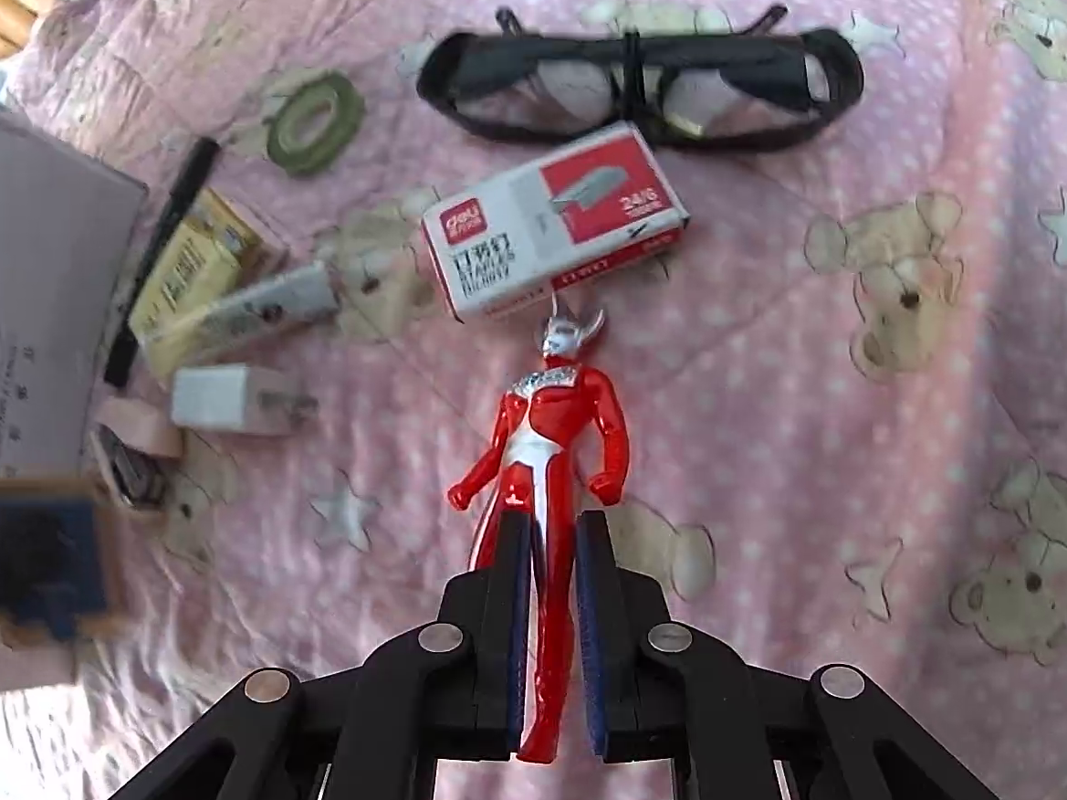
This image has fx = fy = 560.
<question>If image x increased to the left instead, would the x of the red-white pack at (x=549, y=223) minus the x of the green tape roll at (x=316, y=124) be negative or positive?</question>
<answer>negative</answer>
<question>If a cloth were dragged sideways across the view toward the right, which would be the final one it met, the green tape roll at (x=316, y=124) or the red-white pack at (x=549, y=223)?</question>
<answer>the red-white pack</answer>
